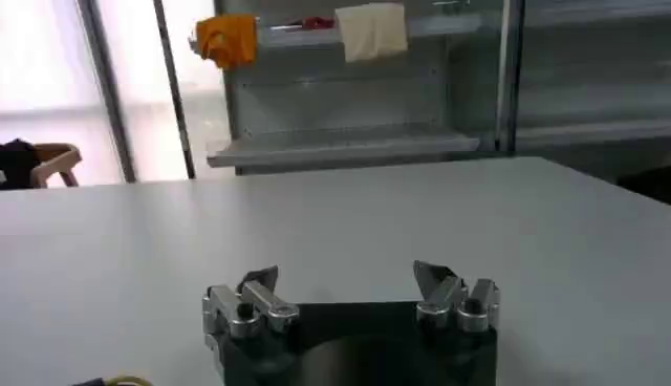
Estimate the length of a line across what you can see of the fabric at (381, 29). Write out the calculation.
Real size ≈ 18.7 cm
Endpoints: (342, 36), (404, 26)
Size in pixels = √((404 - 342)² + (36 - 26)²) = 63 px
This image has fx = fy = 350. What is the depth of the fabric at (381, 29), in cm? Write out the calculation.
Distance = focal length · real size / size in pixels = 350 · 18.7 / 63 = 103.9 cm
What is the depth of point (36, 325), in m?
0.246
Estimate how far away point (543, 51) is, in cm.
136.6
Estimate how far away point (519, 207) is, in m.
0.391
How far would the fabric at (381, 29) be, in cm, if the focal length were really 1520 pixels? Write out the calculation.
Distance = focal length · real size / size in pixels = 1520 · 18.7 / 63 = 451.2 cm
